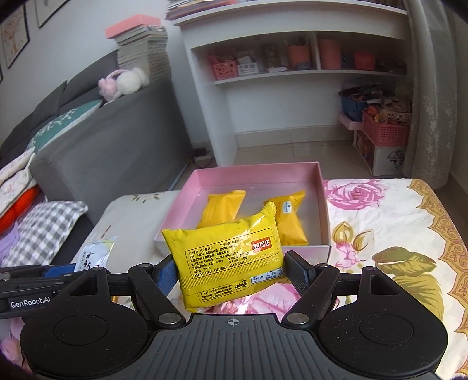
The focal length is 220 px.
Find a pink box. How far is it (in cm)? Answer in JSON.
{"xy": [267, 181], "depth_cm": 42.8}
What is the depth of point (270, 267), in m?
0.123
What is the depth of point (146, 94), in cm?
78.0
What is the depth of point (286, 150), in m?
1.174
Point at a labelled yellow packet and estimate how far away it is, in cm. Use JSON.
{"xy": [230, 260], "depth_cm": 12.0}
